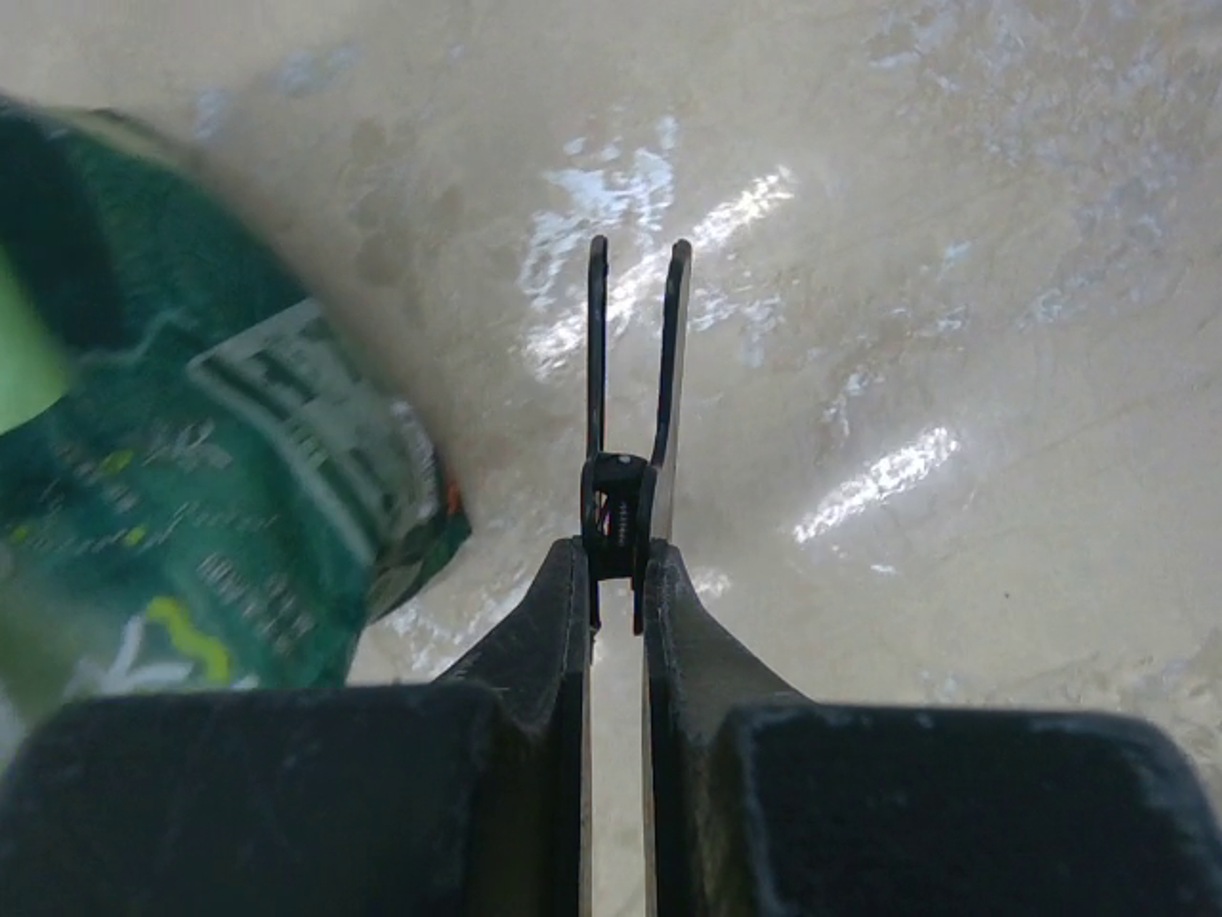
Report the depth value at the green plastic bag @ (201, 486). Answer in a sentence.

Measured from the camera, the green plastic bag @ (201, 486) is 179 millimetres away.

